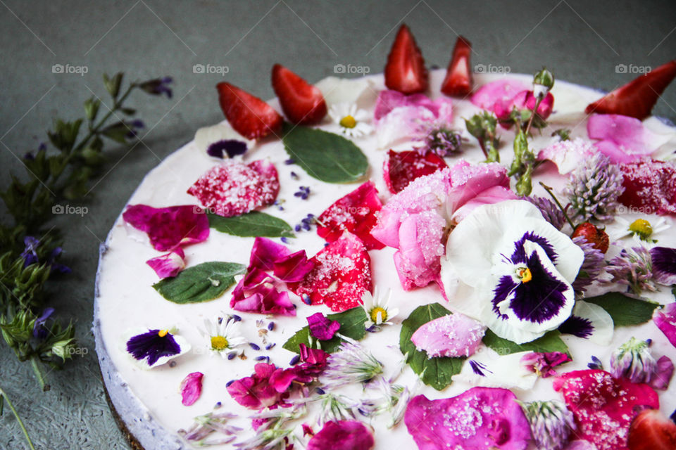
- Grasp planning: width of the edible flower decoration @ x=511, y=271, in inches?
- 2.0 inches.
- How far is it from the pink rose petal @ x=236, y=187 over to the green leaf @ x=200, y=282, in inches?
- 2.0 inches.
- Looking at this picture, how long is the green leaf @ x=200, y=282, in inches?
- 1.3 inches.
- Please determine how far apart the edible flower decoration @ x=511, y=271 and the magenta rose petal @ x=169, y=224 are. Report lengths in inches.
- 5.4 inches.
